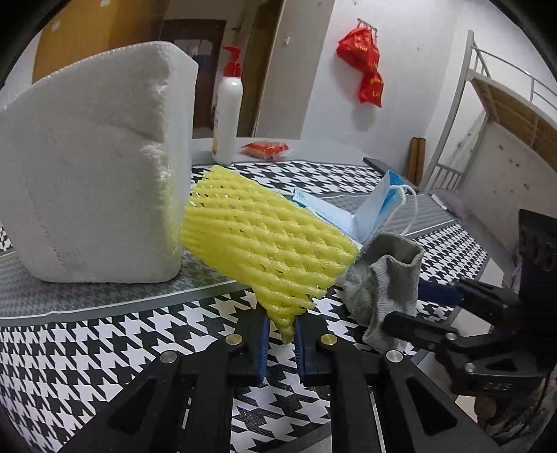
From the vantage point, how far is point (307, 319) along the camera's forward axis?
0.092 m

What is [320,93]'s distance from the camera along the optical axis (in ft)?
3.695

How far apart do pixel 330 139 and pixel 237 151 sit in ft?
4.144

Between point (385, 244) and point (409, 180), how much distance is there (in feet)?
7.785

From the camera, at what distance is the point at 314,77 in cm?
104.3

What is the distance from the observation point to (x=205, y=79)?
260.5cm

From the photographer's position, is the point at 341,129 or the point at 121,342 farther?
the point at 341,129

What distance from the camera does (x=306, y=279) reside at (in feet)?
0.296

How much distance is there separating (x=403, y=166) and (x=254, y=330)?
2486 mm

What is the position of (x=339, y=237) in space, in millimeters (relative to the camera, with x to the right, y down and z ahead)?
(27, -2, 95)

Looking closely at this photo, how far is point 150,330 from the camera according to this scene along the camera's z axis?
120mm

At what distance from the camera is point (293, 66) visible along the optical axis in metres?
1.193

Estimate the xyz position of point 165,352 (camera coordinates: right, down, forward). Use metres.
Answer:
(-0.044, 0.042, 0.066)

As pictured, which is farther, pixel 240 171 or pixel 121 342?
pixel 240 171

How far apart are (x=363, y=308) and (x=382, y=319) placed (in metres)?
0.020

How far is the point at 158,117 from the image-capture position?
78 mm

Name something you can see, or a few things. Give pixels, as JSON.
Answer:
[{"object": "white foam block", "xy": [94, 164]}, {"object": "yellow foam net sleeve", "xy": [264, 240]}]
